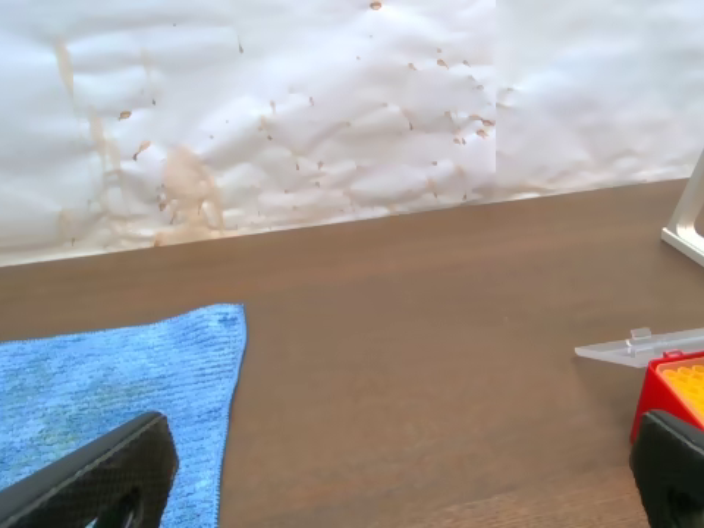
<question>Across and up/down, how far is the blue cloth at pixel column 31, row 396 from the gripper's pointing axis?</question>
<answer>Left: 28.6 centimetres, then down: 17.4 centimetres.</answer>
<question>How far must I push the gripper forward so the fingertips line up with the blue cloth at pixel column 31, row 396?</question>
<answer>18.6 centimetres.</answer>
